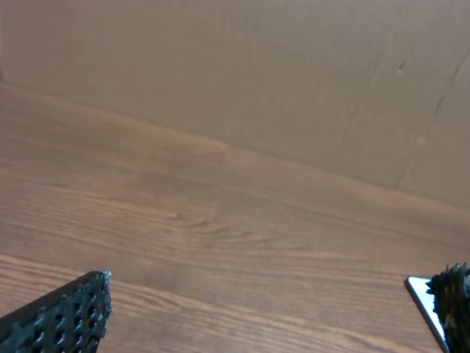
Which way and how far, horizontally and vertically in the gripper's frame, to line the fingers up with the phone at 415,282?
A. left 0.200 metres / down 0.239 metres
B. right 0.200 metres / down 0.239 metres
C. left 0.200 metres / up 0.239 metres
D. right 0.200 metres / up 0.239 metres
B.
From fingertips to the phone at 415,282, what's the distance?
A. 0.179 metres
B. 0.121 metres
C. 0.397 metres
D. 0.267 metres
C.
